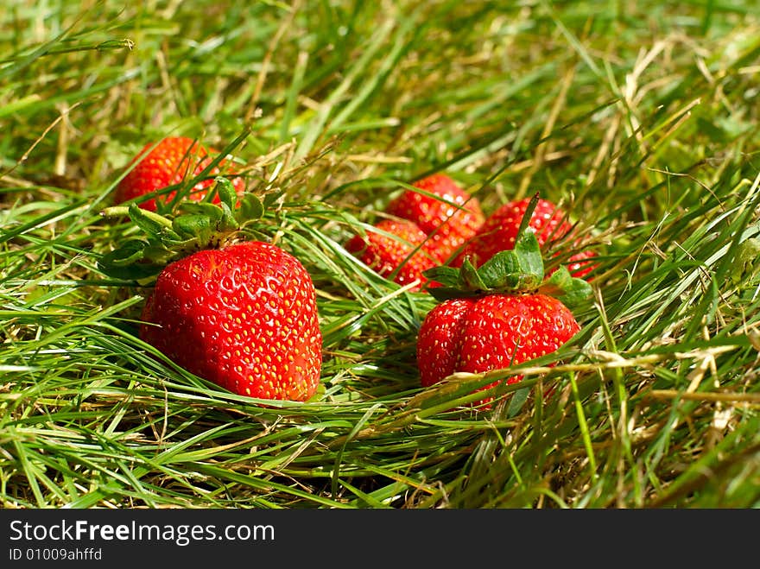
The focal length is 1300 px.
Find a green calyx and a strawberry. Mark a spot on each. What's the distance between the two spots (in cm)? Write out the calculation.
Green calyx: at (509, 274), depth: about 26.7 cm
Strawberry: at (223, 298), depth: about 25.7 cm
Difference across the image: about 5.8 cm
Depth difference = 26.7 - 25.7 = 1.0 cm
Total distance = sqrt(difference across the image^2 + depth difference^2) = sqrt(5.8^2 + 1.0^2) = 5.9 cm
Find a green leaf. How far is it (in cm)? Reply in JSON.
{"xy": [129, 262], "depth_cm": 26.9}
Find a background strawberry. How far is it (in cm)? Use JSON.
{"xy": [497, 312], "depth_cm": 26.1}
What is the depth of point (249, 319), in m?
0.259
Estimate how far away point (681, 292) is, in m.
0.258
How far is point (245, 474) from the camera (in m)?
0.254
